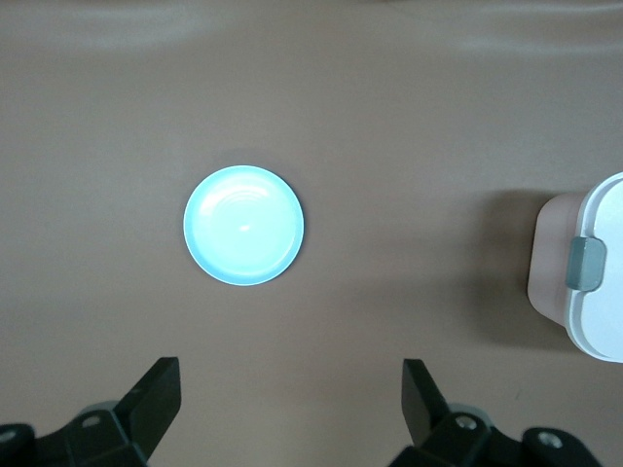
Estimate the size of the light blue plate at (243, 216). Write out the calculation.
Actual size ≈ 18.7 cm
Opposite edges: (243, 165), (243, 285)
Apparent size = 285 − 165 = 120 px
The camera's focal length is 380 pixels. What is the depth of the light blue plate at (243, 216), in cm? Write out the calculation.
Distance = focal length × actual size ÷ apparent size = 380 × 18.7 ÷ 120 = 59.2 cm
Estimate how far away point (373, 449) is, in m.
0.63
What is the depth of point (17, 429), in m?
0.10
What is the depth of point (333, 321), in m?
0.61
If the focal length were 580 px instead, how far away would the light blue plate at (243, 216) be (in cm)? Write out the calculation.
Distance = focal length × actual size ÷ apparent size = 580 × 18.7 ÷ 120 = 90.4 cm
